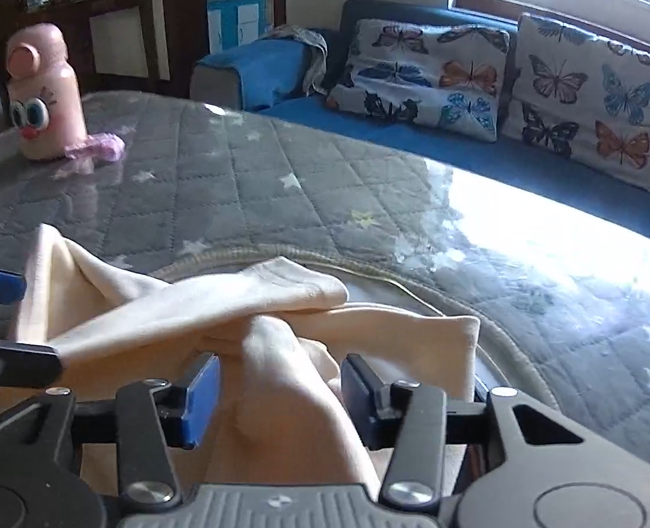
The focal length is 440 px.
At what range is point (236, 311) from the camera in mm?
184

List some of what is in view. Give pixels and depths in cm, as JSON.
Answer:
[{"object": "pink bottle", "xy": [40, 109], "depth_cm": 38.4}]

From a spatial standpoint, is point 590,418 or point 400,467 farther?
point 590,418

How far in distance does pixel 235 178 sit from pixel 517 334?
27.3 cm

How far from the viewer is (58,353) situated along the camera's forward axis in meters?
0.150

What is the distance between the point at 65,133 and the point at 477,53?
141.6 cm

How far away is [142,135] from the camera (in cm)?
47.4

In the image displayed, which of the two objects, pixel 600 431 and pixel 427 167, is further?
pixel 427 167

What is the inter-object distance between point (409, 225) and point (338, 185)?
8.1 centimetres

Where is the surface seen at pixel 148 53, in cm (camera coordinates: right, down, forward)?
(-107.4, -131.6, 238.5)

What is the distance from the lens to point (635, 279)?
0.309 meters

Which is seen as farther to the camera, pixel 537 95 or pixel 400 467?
pixel 537 95

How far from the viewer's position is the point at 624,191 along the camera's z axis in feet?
3.908

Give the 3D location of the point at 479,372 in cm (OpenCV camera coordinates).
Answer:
(8.6, 5.9, 23.1)

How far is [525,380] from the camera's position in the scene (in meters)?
0.232

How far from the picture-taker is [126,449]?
65 mm

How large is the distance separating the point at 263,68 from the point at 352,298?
1.272m

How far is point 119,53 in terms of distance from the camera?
8.148ft
